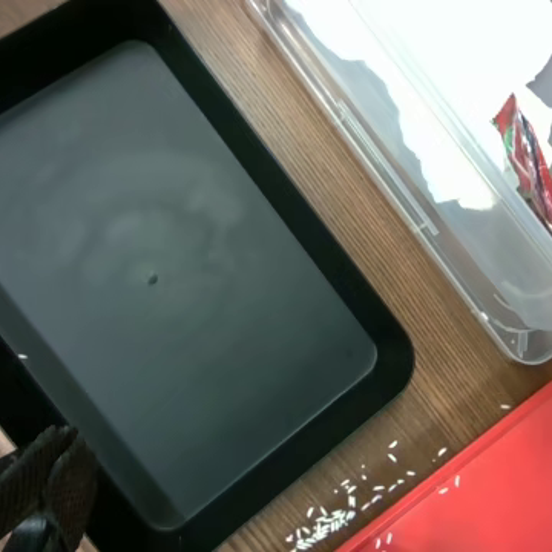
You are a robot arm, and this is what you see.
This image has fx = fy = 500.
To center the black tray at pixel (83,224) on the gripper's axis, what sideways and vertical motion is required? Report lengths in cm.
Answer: left by 14.3 cm, down by 2.6 cm
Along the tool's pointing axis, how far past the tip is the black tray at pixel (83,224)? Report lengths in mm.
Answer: about 198 mm
